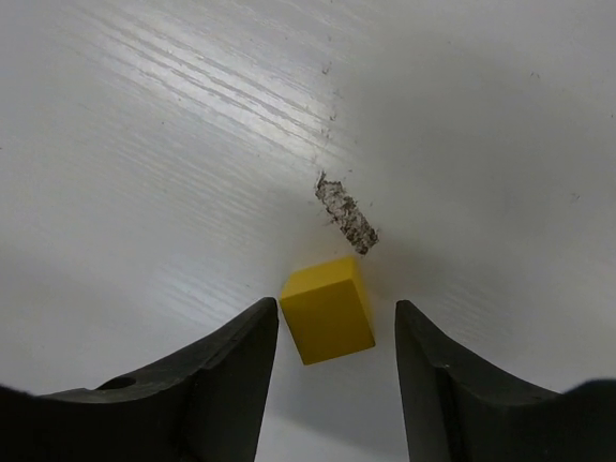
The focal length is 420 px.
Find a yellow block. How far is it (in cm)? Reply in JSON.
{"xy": [328, 311], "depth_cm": 13.3}
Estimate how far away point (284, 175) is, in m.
0.145
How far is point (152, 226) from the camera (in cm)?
15.1
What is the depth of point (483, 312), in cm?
15.7
